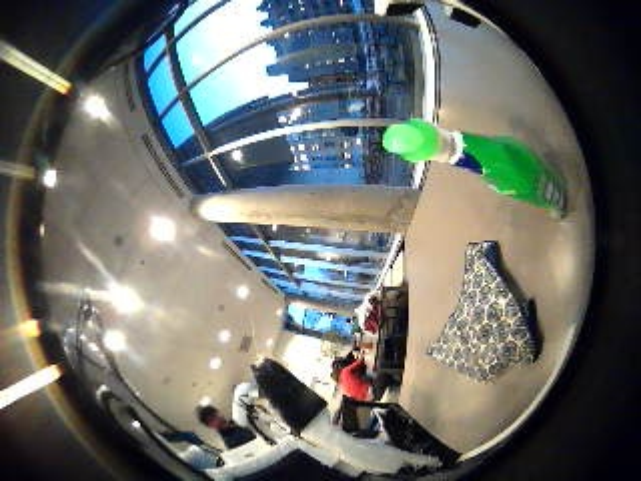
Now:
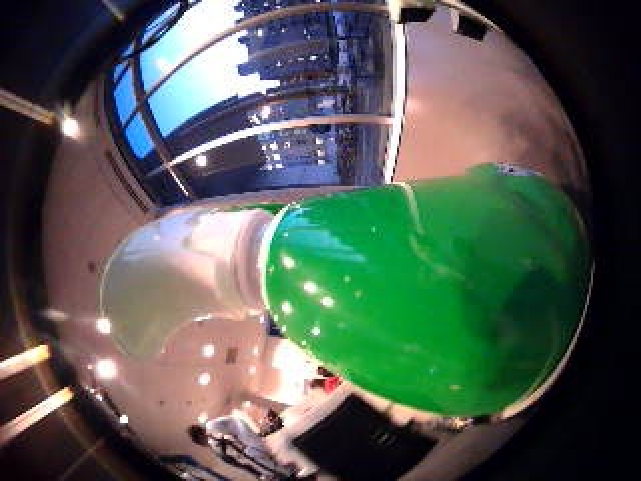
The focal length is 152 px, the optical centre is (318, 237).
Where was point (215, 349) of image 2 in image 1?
[230, 336]
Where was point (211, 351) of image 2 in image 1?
[226, 337]
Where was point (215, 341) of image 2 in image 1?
[231, 328]
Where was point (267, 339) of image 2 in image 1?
[282, 333]
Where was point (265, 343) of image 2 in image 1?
[279, 337]
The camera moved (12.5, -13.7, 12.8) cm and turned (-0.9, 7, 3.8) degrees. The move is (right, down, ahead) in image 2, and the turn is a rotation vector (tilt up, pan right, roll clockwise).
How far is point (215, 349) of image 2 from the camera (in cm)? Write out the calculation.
Same point in image 1: (230, 336)
Lens distortion: too large to triangulate
Depth by eye ≈ 317.9 cm
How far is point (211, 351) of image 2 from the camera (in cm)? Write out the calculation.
Same point in image 1: (226, 337)
Lens distortion: too large to triangulate
Depth by eye ≈ 300.6 cm
